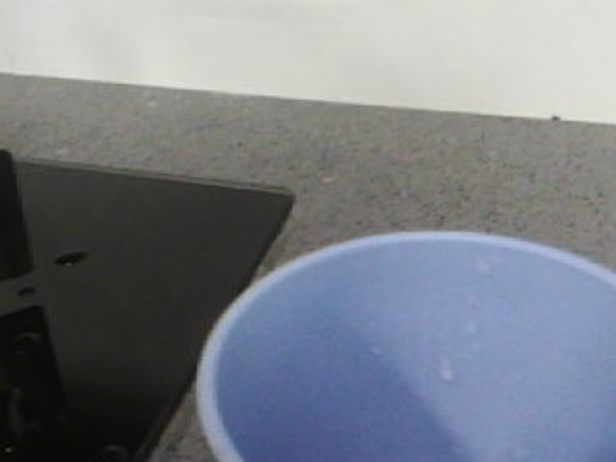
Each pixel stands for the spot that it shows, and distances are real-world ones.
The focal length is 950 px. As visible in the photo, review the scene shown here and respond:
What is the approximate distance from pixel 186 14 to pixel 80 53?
6.9 cm

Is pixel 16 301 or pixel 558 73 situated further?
pixel 558 73

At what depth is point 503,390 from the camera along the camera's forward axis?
193 millimetres

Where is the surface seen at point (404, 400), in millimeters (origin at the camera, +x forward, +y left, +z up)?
(196, -20, -35)

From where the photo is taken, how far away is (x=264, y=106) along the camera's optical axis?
48.9 centimetres

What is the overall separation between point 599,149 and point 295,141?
13.9cm

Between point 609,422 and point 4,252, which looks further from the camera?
point 4,252

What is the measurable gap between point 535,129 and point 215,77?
16.7cm

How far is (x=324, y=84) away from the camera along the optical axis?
491 mm

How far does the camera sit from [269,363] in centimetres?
17.4

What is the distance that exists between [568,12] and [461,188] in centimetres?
10.2

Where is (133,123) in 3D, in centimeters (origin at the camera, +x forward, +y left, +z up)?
(47.9, 8.8, 5.4)

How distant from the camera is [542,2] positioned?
44.7 cm

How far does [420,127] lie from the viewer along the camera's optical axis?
1.513 ft

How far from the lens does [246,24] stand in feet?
1.59

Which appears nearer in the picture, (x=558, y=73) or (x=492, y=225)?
(x=492, y=225)

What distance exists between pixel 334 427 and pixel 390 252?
0.04 meters

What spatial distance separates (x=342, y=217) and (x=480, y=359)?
210mm

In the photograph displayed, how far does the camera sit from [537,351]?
0.613 feet

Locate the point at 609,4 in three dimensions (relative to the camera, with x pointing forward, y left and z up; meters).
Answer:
(0.440, -0.136, 0.102)

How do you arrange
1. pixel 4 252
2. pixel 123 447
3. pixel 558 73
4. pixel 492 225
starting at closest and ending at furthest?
1. pixel 123 447
2. pixel 4 252
3. pixel 492 225
4. pixel 558 73

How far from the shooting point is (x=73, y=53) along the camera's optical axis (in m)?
0.52

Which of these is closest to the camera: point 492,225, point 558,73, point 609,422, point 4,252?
point 609,422
